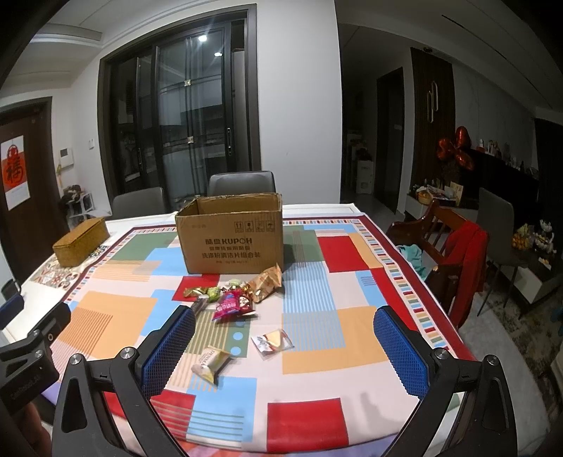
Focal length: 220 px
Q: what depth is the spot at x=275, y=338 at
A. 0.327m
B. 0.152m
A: A
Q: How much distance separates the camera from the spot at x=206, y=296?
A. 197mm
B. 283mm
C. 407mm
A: C
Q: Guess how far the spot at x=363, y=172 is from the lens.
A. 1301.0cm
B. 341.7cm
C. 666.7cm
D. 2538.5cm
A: B
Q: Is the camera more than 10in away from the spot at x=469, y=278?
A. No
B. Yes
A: B
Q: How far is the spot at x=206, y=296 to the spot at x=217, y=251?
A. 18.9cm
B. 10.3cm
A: B
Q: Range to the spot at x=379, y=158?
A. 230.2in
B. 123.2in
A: B
